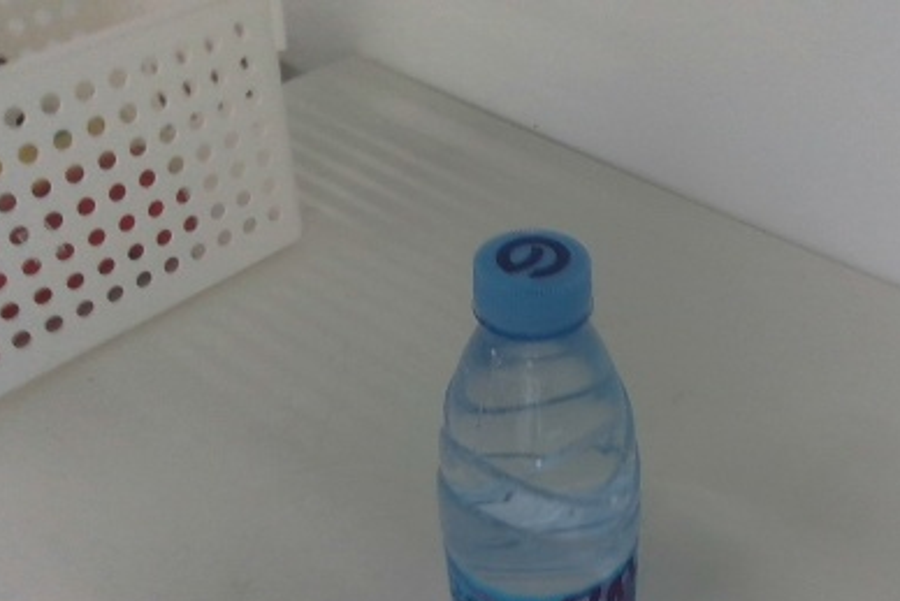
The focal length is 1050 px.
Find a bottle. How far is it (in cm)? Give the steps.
Location: (541, 465)
Opposite edges: (441, 461), (639, 461)
Apparent size = 639 - 441 = 198 px
Actual size ≈ 5.7 cm
Depth = focal length × actual size / apparent size = 1050 × 5.7 / 198 = 30.2 cm
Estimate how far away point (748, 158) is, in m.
0.559
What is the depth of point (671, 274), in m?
0.549
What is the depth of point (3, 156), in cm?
42.1
